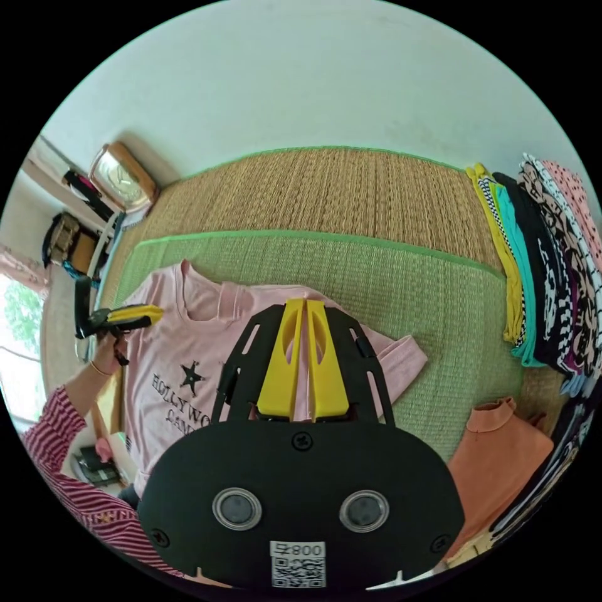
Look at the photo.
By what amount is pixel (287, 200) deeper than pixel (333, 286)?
3 inches
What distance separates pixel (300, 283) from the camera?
13 inches
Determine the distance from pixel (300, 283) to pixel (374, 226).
8 inches
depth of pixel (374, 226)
13 inches
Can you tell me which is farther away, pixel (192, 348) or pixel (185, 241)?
pixel (185, 241)
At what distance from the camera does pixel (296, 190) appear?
15 inches
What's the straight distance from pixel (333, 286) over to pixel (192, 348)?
14 inches
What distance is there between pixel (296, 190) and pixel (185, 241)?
14 inches
